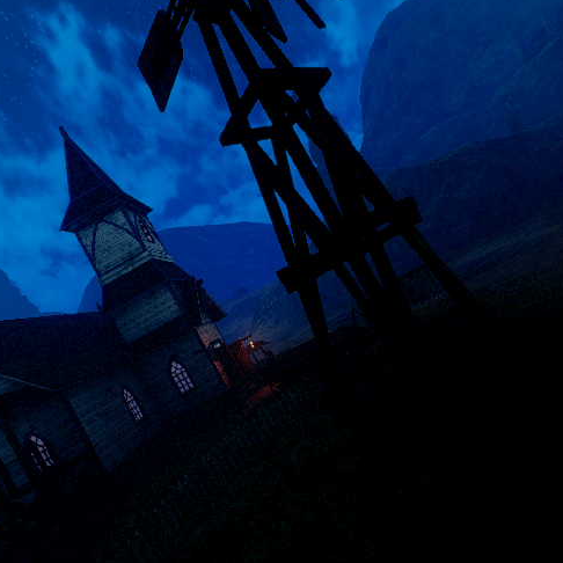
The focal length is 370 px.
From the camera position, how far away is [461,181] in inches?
1531

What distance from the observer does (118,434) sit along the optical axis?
1701cm

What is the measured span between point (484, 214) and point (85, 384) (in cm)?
3612

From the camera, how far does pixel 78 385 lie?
16.4 meters

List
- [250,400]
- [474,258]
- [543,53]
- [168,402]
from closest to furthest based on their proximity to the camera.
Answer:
[250,400] < [168,402] < [474,258] < [543,53]

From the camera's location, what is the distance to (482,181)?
37.5 m

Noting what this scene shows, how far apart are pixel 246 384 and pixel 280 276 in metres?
17.7

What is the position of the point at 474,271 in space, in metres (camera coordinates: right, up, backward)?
(11.34, 0.54, -21.21)

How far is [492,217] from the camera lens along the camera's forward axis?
3498 cm

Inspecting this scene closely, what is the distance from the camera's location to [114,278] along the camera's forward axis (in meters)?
21.8

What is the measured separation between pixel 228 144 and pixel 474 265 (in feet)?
75.9

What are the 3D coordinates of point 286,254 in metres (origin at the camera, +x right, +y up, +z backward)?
(0.06, 0.28, -3.93)

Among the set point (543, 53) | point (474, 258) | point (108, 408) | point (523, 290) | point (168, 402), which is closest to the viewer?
point (523, 290)

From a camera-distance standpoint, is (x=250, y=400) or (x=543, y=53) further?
(x=543, y=53)

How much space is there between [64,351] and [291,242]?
18.8 meters

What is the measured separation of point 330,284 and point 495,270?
38.3m

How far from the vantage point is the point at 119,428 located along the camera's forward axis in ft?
56.8

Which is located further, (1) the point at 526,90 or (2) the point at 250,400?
(1) the point at 526,90

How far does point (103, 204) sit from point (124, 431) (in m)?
12.4

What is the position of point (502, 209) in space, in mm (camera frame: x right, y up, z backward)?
(21158, 6860, -34759)

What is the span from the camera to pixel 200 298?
2287cm

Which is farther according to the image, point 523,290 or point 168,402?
point 168,402

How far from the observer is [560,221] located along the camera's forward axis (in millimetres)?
21939
